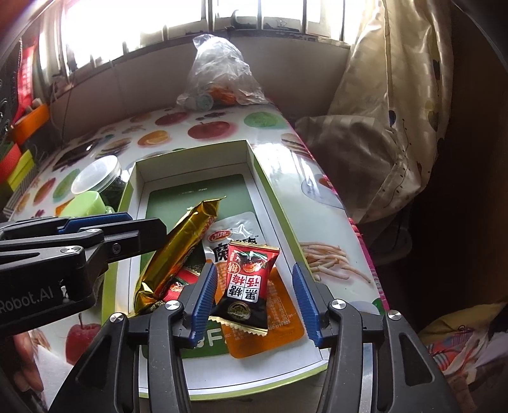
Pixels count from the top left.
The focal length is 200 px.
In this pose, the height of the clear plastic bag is 15.2 centimeters.
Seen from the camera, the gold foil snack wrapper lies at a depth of 12.2 centimeters.
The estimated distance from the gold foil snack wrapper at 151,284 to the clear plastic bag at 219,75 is 42.8 centimeters.
